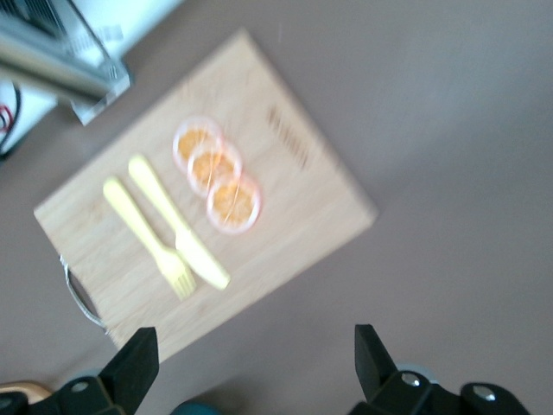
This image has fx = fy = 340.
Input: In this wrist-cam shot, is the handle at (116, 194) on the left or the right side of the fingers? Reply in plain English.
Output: To grasp the handle at (116, 194), the jaws have to slide left.
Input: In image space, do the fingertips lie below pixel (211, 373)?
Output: No.
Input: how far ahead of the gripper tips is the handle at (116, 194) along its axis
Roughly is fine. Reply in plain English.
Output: To be level with the handle at (116, 194), the gripper must still advance 22 cm.
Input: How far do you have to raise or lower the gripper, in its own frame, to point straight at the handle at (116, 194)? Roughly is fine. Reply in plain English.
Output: In the gripper's frame, the vertical correction needed to align with the handle at (116, 194) is 5 cm up.
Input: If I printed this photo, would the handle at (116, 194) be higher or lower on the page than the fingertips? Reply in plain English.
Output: In the photo, the handle at (116, 194) appears higher than the fingertips.
